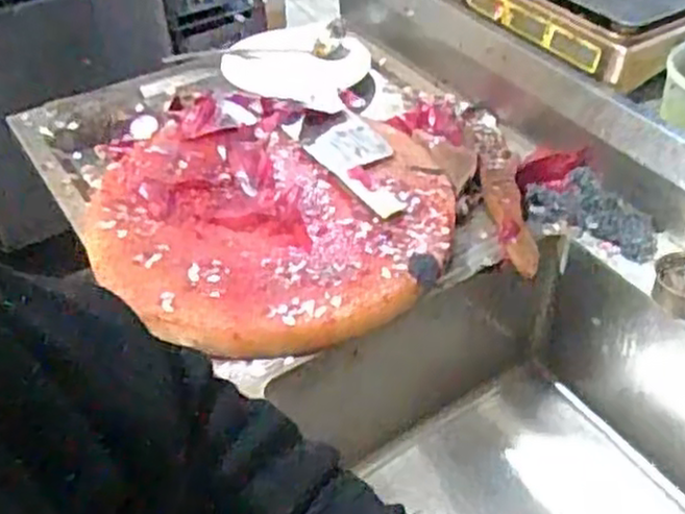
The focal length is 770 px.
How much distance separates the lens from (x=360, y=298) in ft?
2.547

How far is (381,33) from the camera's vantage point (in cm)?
126.4

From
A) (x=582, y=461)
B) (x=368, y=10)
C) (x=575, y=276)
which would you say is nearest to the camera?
(x=575, y=276)

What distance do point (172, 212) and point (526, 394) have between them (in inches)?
20.99

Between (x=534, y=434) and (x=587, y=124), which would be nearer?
(x=587, y=124)

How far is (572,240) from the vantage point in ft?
2.943

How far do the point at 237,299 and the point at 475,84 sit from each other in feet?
1.704

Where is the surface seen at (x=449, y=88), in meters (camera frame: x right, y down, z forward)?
(0.164, -0.258, 1.154)

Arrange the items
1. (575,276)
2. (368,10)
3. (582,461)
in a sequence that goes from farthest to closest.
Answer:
(368,10), (582,461), (575,276)

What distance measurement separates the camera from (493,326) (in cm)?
103.8

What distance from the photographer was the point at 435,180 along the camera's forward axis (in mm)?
922

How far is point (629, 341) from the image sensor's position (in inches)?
35.08

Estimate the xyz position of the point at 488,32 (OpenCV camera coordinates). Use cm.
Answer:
(20.1, -30.8, 103.2)

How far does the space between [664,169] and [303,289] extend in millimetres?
427

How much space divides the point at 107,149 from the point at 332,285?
41.9 centimetres

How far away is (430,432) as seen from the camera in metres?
0.988

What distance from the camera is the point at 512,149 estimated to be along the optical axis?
39.18 inches

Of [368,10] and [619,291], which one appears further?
[368,10]

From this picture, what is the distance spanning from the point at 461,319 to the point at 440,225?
0.544ft

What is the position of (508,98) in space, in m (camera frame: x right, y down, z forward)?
(0.230, -0.220, 1.044)

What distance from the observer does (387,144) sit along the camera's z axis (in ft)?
3.254

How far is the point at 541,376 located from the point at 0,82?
121.8 centimetres

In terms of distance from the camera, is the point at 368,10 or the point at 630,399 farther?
the point at 368,10
